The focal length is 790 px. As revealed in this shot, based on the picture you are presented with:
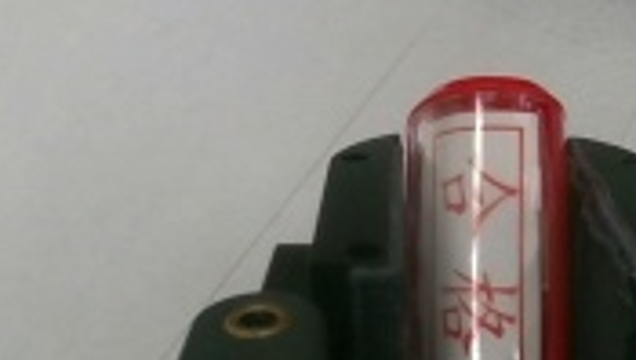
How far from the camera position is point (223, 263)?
0.264m

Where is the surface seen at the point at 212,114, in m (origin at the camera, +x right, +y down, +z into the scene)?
(-0.038, -0.023, 0.304)

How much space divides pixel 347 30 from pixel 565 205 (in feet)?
0.772

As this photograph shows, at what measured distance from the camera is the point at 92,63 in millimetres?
321

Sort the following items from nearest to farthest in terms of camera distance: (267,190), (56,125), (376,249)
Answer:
(376,249) → (267,190) → (56,125)

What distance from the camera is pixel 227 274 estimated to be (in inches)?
10.28

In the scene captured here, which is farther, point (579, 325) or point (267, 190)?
point (267, 190)

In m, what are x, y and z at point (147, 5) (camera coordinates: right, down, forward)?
(-0.067, -0.068, 0.340)

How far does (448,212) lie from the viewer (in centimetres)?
10.2

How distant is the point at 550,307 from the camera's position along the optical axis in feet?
0.324

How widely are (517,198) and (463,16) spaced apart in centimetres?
24.6

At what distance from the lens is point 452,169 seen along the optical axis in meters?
0.103

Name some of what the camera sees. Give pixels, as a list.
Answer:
- red-cased clear-faced plastic stamp (488, 260)

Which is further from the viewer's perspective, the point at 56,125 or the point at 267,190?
the point at 56,125

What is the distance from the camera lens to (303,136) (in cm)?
29.6

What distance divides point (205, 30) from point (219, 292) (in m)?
0.120

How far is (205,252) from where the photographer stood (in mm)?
267

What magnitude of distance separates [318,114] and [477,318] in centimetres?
20.9
